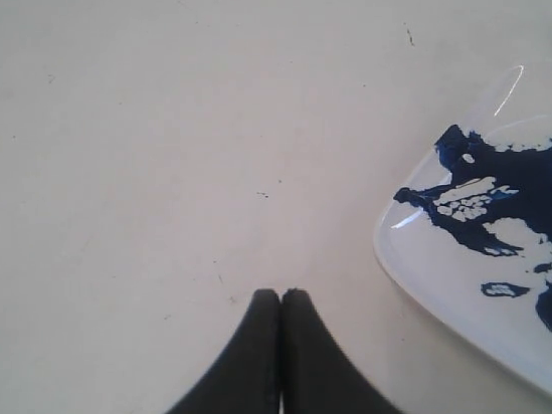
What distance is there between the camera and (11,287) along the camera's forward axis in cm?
29.5

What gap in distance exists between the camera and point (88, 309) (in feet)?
0.918

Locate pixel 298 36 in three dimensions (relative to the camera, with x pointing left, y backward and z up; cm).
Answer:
(-2.1, -46.9, 16.3)

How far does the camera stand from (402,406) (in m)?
0.232

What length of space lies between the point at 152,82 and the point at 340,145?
18.6 cm

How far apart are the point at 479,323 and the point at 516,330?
1.7 cm

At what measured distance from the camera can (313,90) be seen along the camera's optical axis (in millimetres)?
405

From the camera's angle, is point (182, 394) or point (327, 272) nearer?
point (182, 394)

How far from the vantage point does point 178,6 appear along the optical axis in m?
0.537

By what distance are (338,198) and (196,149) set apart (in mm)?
116

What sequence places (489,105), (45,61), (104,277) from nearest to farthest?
(104,277), (489,105), (45,61)

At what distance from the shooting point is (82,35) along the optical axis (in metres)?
0.508

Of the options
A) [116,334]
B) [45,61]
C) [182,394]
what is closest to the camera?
[182,394]

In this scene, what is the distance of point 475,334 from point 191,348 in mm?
141

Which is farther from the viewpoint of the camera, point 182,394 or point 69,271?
point 69,271

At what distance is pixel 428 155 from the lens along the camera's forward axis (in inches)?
12.48

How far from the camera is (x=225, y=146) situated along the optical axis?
1.198ft

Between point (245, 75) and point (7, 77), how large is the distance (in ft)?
0.737

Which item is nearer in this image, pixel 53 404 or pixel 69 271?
pixel 53 404

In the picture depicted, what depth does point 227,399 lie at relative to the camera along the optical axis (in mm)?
73

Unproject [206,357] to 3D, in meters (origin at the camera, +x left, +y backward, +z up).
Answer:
(0.035, -0.255, -0.076)

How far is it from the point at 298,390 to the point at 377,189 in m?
0.255

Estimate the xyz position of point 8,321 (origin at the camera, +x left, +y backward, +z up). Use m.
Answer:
(0.149, -0.280, -0.063)
